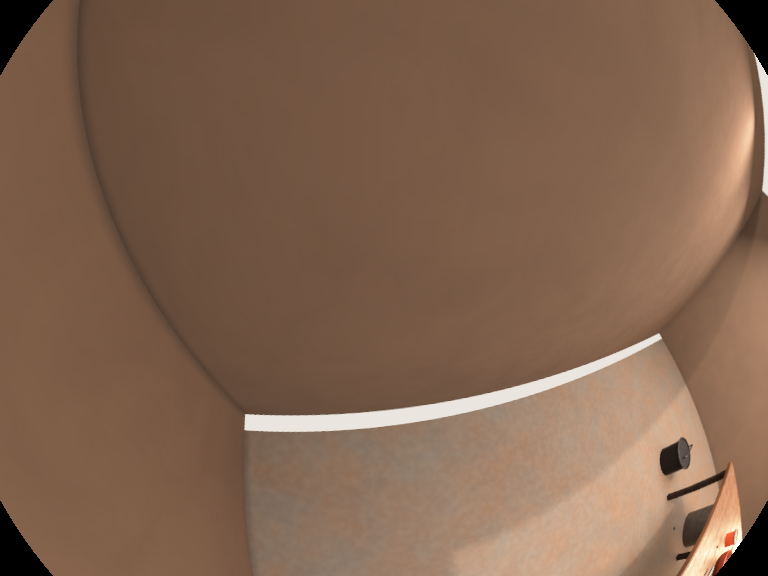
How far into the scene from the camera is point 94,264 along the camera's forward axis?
12.03 inches

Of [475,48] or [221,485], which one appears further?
[221,485]

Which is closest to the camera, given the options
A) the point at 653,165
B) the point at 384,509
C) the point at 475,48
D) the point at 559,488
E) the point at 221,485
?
the point at 475,48

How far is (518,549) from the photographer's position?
86.3 cm

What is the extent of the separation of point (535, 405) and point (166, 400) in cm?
211.9

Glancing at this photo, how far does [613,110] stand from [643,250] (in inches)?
30.71

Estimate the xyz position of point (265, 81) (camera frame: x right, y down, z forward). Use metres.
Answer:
(-0.177, -0.309, 0.282)

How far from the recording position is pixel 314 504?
101.7 cm

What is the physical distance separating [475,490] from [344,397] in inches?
38.37

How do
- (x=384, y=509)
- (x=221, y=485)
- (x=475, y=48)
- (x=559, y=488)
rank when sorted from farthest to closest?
(x=559, y=488)
(x=384, y=509)
(x=221, y=485)
(x=475, y=48)

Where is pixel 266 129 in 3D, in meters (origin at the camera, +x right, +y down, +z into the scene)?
(-0.188, -0.253, 0.341)

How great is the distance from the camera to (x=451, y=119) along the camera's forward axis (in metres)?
0.377

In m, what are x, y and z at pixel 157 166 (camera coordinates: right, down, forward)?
(-0.414, -0.222, 0.321)

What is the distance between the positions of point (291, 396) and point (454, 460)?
100.5 cm

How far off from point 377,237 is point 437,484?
4.608ft

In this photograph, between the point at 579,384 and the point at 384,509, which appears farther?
the point at 579,384

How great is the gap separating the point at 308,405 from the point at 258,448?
1.391ft

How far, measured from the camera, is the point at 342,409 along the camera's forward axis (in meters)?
1.347

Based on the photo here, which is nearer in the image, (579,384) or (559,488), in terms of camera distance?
(559,488)

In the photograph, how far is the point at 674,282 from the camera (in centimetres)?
115.9

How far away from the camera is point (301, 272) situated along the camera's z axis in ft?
1.904

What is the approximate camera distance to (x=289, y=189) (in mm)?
430

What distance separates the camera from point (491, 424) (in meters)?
1.475
